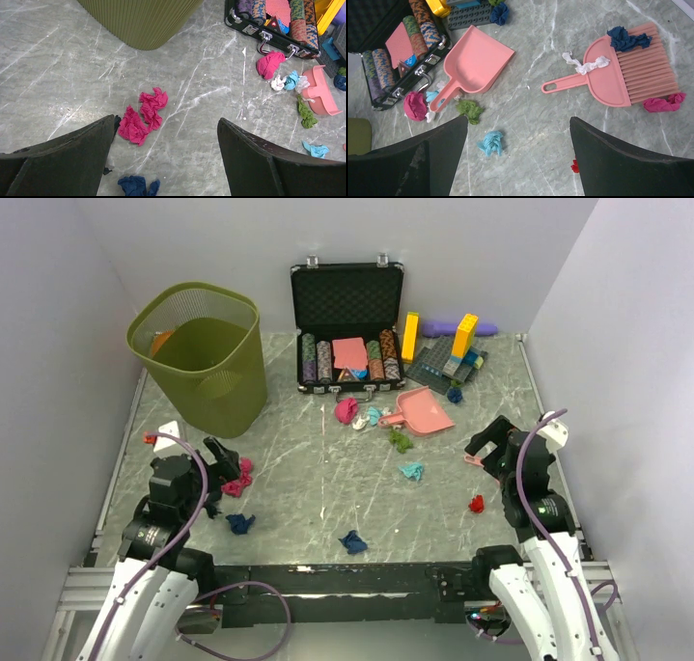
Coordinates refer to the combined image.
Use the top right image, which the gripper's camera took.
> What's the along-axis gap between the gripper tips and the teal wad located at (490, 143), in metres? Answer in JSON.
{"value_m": 0.066}
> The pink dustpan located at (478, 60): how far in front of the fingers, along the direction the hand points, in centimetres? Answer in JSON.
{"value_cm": 23.9}
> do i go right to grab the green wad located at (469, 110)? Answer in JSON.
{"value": false}
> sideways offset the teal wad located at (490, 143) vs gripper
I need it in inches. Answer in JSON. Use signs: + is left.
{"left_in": 2.2}
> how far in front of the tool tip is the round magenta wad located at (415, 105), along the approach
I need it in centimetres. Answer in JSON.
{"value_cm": 17.9}
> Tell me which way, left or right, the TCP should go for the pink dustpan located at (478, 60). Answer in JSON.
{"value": "left"}
